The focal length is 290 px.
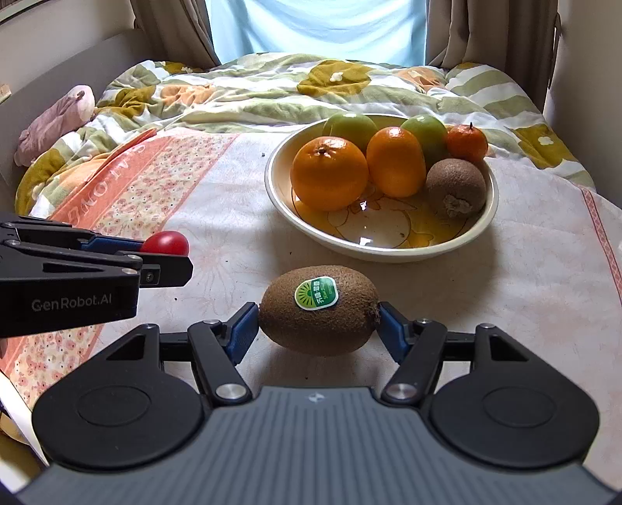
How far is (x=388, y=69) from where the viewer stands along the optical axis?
3.290ft

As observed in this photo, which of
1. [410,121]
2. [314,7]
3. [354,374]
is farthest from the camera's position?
[314,7]

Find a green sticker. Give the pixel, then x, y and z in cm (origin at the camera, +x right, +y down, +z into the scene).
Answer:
(317, 294), at (0.1, 2.3, 12.3)

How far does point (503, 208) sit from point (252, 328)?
0.250 metres

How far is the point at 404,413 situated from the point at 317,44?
1.591 meters

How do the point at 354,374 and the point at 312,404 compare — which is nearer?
the point at 312,404

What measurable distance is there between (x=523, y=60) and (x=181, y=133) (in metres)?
1.363

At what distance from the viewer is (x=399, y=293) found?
19.1 cm

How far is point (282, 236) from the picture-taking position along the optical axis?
23.2 centimetres

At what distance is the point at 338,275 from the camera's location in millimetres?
131

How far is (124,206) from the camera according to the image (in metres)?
0.282

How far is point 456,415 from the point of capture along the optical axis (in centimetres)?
4.6

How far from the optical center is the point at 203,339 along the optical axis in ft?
0.266

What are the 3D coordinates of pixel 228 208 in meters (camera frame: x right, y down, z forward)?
(-0.081, -0.029, 0.262)

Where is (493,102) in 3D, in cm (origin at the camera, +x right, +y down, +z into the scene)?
(61.2, -47.2, 77.0)

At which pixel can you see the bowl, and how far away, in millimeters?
(373, 249), 172 millimeters

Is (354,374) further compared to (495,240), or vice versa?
(495,240)

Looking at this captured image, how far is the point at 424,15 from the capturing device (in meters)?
0.999

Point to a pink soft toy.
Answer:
(58, 117)

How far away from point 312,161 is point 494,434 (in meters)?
0.198
